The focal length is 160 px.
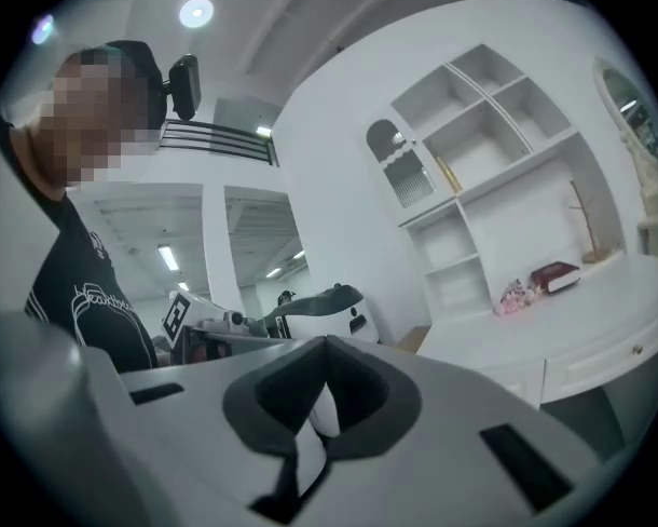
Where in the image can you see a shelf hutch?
[488, 166]

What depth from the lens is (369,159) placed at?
0.815m

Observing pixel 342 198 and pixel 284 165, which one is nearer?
pixel 342 198

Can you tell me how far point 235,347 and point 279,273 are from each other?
4858 mm

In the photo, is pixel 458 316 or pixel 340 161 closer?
pixel 458 316

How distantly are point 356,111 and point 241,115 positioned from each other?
2290 millimetres

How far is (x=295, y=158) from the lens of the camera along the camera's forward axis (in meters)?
1.649

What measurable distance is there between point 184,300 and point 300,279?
14.082 feet

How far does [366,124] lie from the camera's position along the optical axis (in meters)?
0.787

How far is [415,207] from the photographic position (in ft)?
2.274

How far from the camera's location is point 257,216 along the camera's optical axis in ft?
7.345

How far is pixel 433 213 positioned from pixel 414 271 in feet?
1.343

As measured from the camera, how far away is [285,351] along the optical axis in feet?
0.281

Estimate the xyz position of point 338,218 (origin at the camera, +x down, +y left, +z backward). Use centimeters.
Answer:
(-37.5, -7.8, -133.1)

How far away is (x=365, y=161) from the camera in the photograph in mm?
1078

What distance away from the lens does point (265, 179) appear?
163.3cm

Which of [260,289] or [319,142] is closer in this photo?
[319,142]

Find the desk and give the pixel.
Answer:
(571,330)

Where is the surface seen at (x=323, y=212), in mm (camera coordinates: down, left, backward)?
(-468, 53, -1441)
